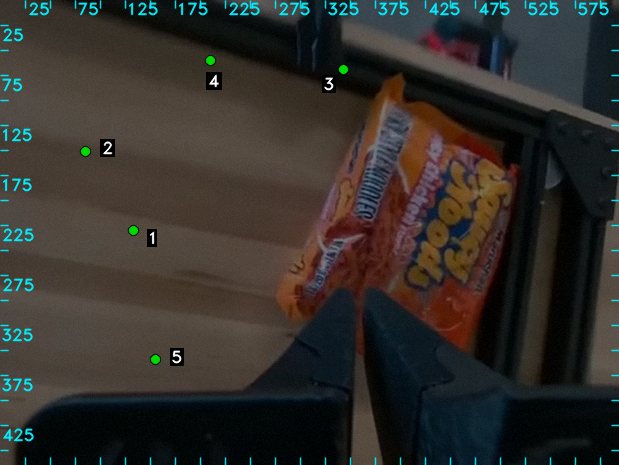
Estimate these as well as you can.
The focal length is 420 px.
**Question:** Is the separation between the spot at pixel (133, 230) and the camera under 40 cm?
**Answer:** yes

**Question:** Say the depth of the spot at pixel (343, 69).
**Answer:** It's 22.8 cm away.

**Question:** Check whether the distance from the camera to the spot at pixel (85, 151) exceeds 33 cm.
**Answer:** no

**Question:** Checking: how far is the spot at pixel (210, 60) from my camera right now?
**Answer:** Roughly 23.1 cm from the viewpoint.

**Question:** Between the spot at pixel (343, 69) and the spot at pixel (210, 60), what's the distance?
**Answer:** That's roughly 7.3 cm.

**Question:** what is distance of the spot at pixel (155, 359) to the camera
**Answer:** About 21.7 cm from the camera.

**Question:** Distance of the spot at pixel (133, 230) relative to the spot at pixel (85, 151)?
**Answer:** Estimated: 4.5 cm.

